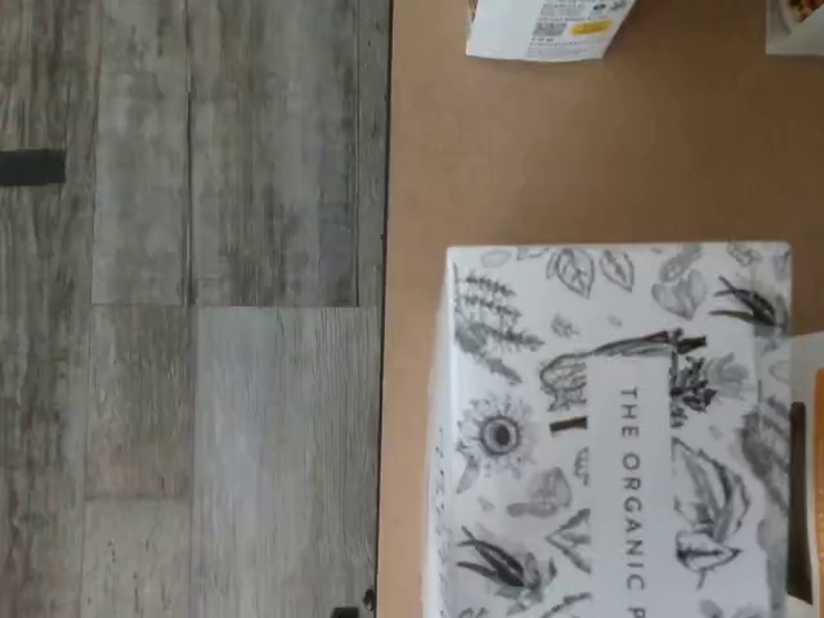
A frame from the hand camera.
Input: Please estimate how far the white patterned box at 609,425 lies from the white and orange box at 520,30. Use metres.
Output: approx. 0.207 m
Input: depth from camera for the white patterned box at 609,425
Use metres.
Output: approx. 0.138 m
